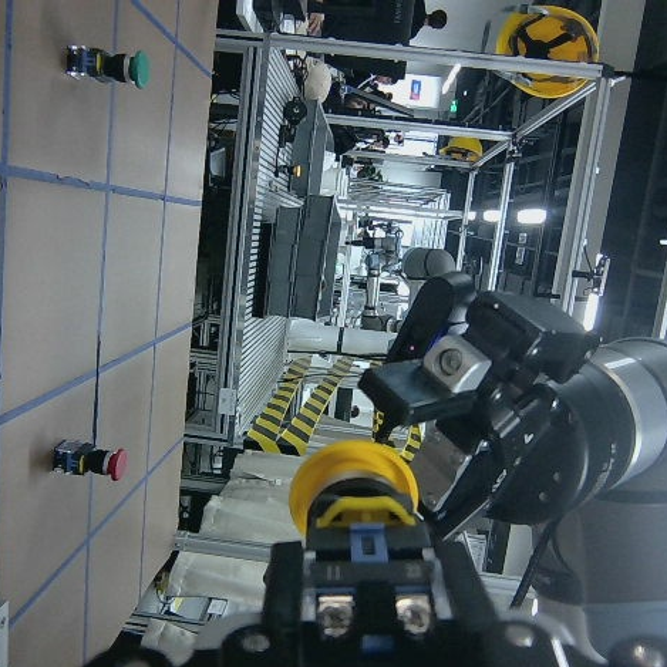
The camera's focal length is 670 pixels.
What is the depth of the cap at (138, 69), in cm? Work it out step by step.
Physical size ≈ 3.7 cm
Edge pixels: (137, 87), (141, 51)
Size in pixels = √((141 − 137)² + (87 − 51)²) = 36 px
Distance from the camera = focal length × physical size / size in pixels = 670 × 3.7 / 36 = 68.9 cm
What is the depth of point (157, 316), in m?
1.09
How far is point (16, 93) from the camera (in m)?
0.61
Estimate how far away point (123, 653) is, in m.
0.11
